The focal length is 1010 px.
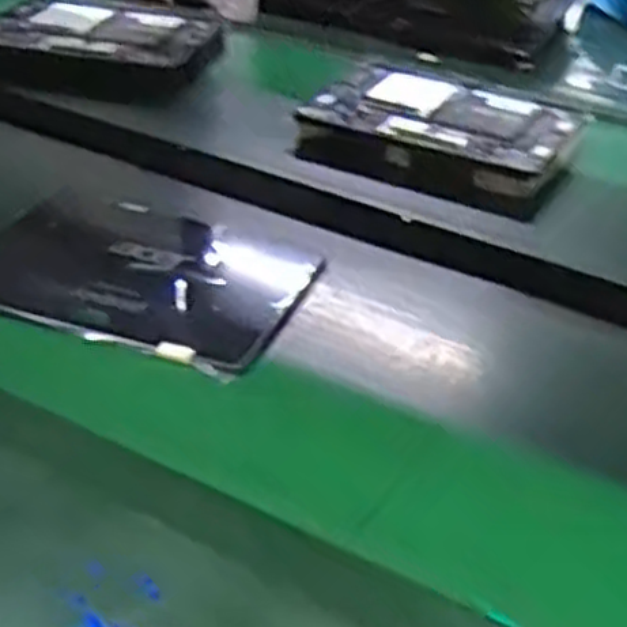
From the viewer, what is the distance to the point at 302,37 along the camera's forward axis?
1218 mm

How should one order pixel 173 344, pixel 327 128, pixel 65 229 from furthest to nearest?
pixel 327 128 > pixel 65 229 > pixel 173 344

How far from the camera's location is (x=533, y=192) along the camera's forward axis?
917mm

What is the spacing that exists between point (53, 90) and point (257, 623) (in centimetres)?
78.6

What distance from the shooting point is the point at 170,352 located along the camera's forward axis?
71.8 cm

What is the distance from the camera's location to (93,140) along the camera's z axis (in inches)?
45.28

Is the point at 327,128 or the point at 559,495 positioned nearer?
the point at 559,495

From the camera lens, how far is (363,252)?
2.699 ft

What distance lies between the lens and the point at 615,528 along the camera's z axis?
57.9cm

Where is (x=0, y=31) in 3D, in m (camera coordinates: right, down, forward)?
(-0.357, -0.323, 1.178)

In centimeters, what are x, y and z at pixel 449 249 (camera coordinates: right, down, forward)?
(11.2, -5.3, 82.4)

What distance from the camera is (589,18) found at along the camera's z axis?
133.5 cm

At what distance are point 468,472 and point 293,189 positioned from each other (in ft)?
1.522

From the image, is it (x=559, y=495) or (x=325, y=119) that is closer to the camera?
(x=559, y=495)

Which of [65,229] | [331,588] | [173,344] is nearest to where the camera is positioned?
[331,588]

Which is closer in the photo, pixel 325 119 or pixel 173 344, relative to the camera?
pixel 173 344

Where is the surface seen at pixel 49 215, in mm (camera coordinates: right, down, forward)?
(-223, -83, 873)

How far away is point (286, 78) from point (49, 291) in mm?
504

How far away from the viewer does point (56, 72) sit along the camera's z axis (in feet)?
3.748

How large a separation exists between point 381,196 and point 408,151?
53 millimetres

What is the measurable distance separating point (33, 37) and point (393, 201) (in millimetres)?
495

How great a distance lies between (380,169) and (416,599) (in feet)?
1.724

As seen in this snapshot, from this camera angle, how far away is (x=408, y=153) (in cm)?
96.5
